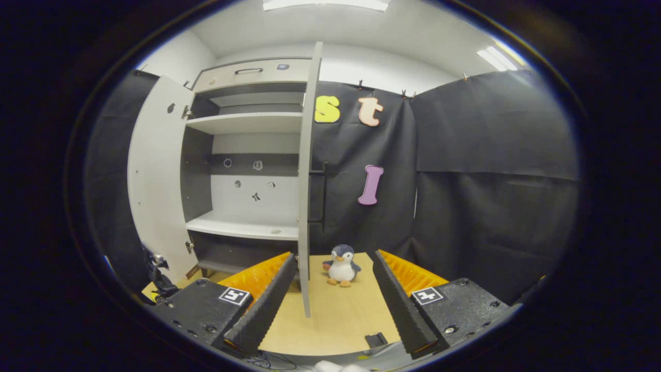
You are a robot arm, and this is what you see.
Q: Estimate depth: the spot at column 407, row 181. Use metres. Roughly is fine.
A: 1.09 m
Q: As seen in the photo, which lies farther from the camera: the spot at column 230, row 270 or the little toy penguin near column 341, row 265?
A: The little toy penguin near column 341, row 265
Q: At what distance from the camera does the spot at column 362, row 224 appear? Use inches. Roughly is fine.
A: 45 in
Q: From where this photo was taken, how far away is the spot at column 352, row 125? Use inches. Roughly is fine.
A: 41 in
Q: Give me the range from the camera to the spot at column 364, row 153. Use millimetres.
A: 1072 mm
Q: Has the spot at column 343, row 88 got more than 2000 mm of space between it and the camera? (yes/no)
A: No
